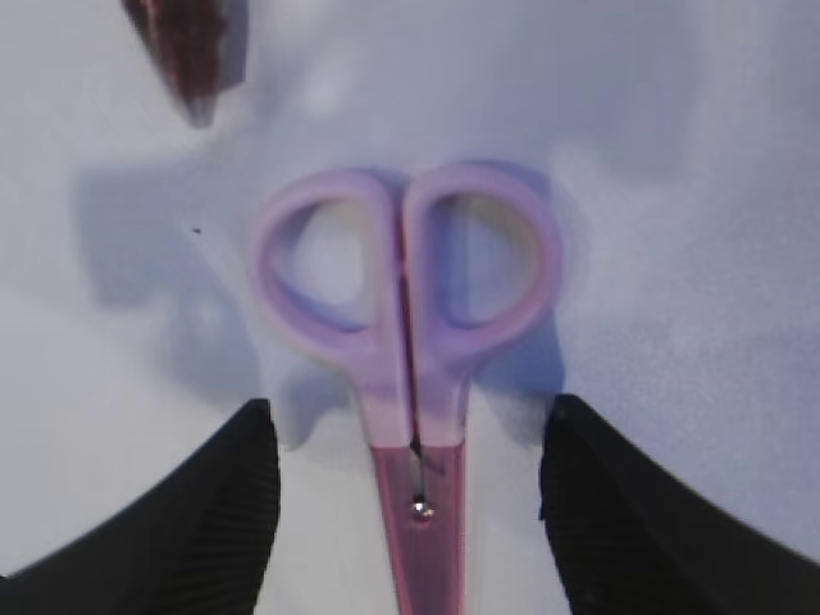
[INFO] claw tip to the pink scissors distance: 12 millimetres
